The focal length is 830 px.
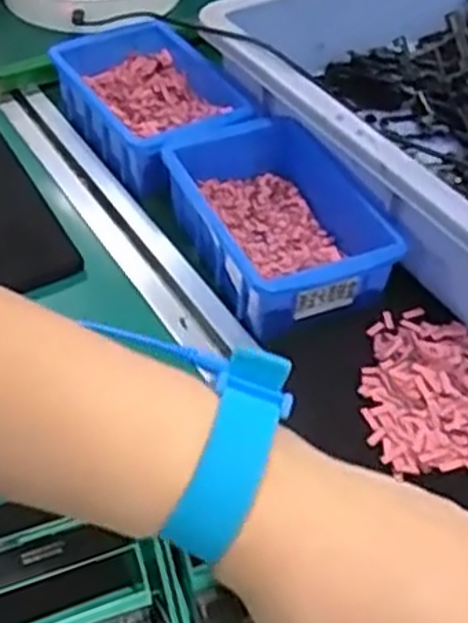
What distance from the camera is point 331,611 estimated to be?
25.6 centimetres

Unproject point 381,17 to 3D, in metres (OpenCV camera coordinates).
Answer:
(0.114, -0.232, 0.657)

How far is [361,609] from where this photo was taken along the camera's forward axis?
0.255m

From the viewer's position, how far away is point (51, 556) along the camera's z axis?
307 mm

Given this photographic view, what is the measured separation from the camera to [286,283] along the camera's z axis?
17.70 inches

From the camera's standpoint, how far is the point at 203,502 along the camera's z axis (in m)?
0.272

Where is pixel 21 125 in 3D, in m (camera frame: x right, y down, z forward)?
(-0.161, -0.140, 0.607)

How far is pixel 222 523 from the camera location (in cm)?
26.6

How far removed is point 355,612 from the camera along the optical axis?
255 mm

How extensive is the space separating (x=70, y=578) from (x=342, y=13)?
48.0 centimetres

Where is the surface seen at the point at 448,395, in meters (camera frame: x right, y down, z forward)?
(0.109, 0.042, 0.449)

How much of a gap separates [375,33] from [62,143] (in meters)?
0.261

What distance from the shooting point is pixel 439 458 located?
0.426 metres

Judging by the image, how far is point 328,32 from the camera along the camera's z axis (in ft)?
2.093
